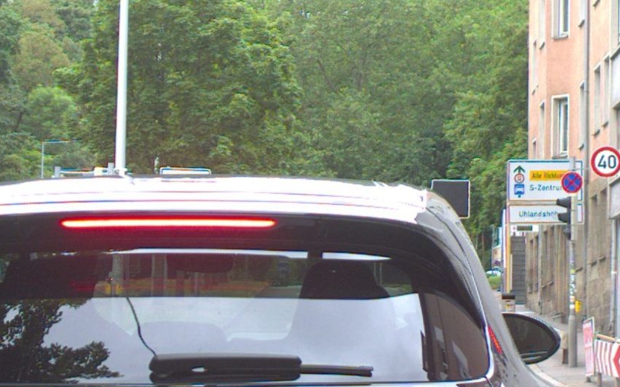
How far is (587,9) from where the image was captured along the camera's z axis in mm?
65283

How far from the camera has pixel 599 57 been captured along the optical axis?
6373cm

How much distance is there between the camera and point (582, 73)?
6481 centimetres

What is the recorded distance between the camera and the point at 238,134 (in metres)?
64.8

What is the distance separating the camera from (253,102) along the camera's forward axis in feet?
198

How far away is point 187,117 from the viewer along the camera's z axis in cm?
6199

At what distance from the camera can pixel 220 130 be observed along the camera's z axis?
63.2 m

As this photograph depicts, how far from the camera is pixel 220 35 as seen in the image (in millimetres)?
61124

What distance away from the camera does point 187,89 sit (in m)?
61.6
